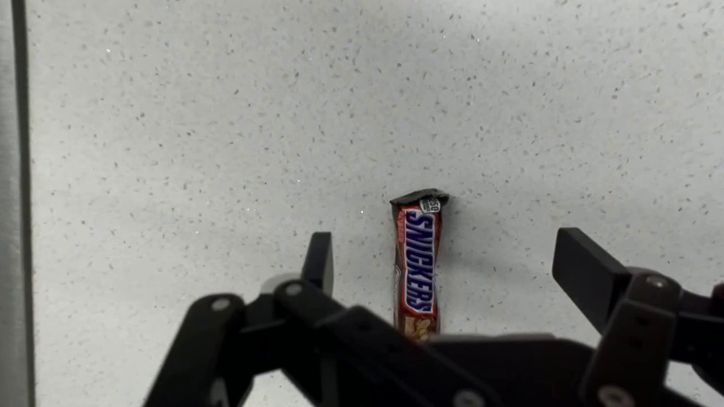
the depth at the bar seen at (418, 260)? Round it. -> 26 centimetres
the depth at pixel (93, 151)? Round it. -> 28 centimetres
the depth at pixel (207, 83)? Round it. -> 26 centimetres
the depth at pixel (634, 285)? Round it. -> 11 centimetres
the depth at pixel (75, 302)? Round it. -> 32 centimetres
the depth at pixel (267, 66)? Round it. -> 25 centimetres
